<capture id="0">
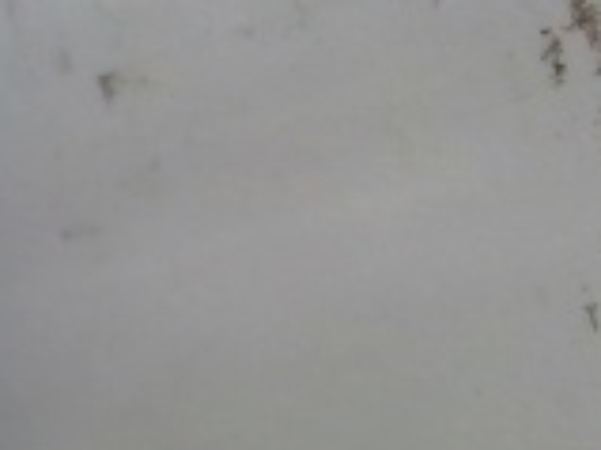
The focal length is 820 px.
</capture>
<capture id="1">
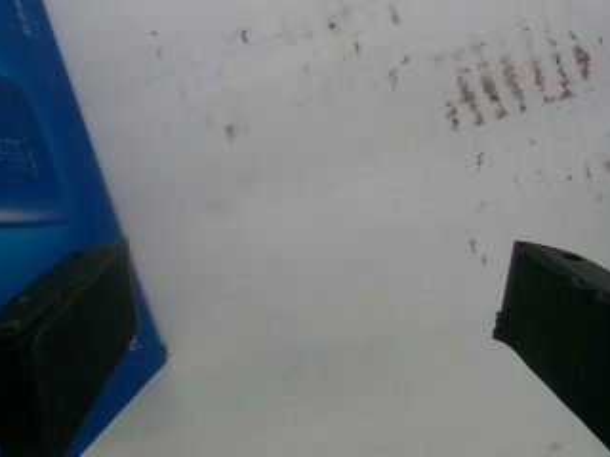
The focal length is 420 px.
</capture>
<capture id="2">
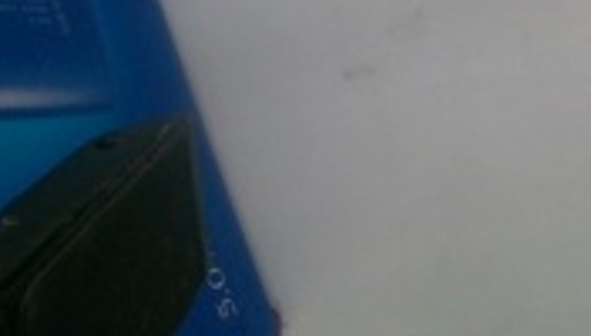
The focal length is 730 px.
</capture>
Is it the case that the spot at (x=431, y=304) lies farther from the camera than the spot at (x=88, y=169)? yes
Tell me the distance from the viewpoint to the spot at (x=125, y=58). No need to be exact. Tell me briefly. 0.24 m, roughly.
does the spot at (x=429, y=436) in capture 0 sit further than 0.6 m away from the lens no
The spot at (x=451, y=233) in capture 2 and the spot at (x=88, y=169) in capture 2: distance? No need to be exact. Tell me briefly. Roughly 0.18 m in a straight line.
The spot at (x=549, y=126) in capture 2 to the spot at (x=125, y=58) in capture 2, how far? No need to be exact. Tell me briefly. My estimate is 0.14 m.
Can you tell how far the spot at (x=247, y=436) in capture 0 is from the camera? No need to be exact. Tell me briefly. Close to 0.23 m.
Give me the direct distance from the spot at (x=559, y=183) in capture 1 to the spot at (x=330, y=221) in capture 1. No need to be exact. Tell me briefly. It's about 0.12 m.
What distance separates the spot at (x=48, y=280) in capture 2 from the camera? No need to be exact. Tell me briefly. The camera is 0.07 m from the spot at (x=48, y=280) in capture 2.
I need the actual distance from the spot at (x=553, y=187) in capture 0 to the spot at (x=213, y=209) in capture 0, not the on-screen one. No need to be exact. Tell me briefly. I get 0.09 m.
